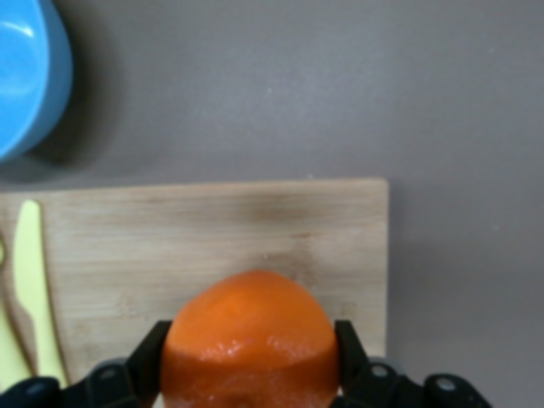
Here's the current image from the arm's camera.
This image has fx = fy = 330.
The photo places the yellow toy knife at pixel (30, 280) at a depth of 0.221 m.
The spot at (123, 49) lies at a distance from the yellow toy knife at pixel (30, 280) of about 0.167 m.
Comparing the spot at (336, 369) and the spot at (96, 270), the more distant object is the spot at (96, 270).
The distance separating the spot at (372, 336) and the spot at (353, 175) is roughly 0.114 m.
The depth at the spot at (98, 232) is 0.219 m.
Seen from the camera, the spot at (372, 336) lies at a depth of 0.232 m.
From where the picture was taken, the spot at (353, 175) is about 0.226 m away.
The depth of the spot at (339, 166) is 0.225 m.
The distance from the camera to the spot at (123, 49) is 0.212 m.
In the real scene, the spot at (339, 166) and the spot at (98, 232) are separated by 0.169 m, point to point.
